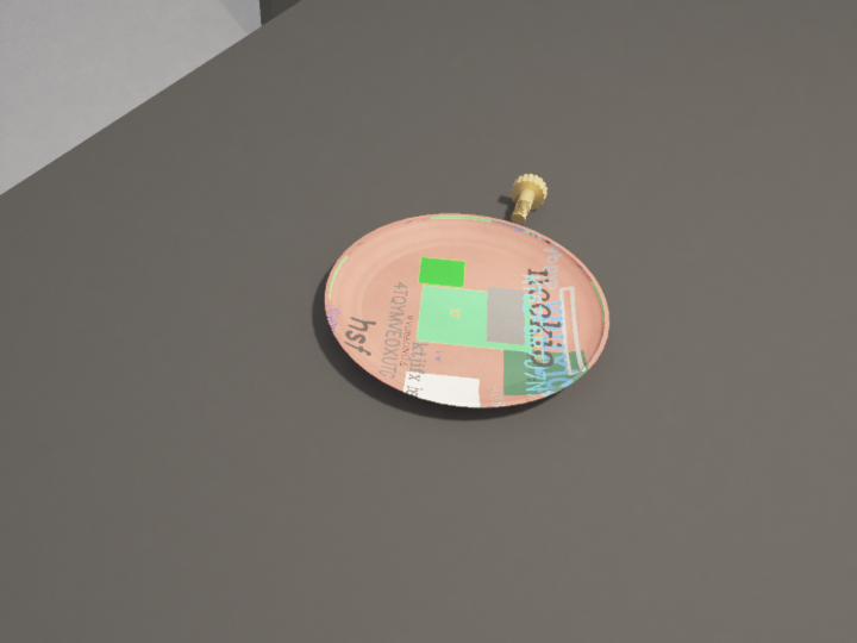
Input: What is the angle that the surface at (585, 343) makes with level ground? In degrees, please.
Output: 25°
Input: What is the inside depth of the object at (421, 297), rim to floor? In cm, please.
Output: 0.8 cm
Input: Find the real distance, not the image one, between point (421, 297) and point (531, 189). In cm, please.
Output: 10.0 cm
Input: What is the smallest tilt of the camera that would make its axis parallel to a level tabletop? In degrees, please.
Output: 44°
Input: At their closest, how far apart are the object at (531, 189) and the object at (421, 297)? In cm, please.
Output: 0.6 cm
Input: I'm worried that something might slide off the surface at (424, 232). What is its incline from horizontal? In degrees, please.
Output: 26°
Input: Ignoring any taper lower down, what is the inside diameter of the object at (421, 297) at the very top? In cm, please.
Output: 12.8 cm
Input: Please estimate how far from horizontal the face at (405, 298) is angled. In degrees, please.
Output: 0°
